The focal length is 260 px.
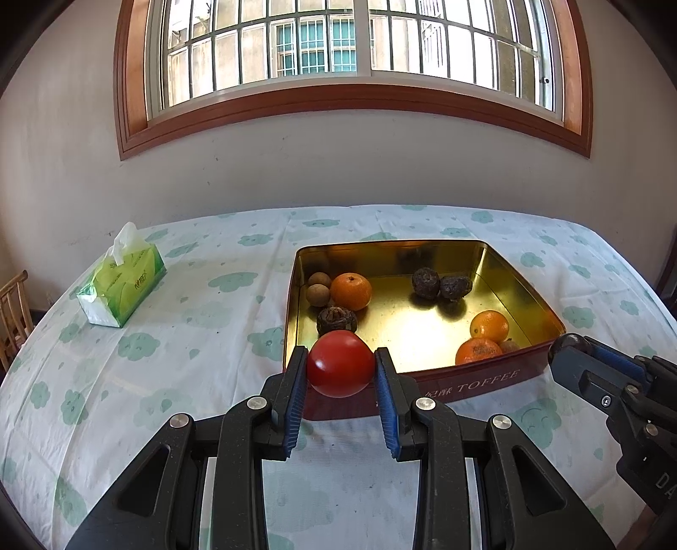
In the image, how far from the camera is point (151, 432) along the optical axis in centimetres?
15.1

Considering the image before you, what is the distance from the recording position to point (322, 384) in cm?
10.7

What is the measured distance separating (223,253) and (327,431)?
13.23 inches

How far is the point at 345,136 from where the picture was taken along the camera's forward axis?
565 millimetres

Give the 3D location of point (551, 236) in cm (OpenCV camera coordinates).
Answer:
(48.1, -11.4, 44.2)

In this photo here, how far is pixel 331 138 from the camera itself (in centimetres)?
56.9

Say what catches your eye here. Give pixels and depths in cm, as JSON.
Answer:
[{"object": "counter", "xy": [203, 338], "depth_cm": 24.5}, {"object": "red tomato", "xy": [340, 369], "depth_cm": 10.5}, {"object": "wrinkled dark fruit", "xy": [336, 320], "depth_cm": 23.3}, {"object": "toffee tin", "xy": [478, 383], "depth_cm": 16.7}]

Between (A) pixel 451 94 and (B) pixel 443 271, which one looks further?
(A) pixel 451 94

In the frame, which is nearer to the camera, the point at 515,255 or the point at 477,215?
the point at 515,255

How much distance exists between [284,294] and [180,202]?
60.2 cm

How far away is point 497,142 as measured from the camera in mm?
539

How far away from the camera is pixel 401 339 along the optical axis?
0.793 feet

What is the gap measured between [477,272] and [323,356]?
288mm

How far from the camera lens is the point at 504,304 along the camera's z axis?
26.8cm

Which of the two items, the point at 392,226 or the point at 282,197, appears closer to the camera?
the point at 392,226

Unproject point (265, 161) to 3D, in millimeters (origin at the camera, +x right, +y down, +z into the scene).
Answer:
(-193, -324, 599)

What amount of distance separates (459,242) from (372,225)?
0.629 feet

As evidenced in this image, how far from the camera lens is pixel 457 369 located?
15.2cm
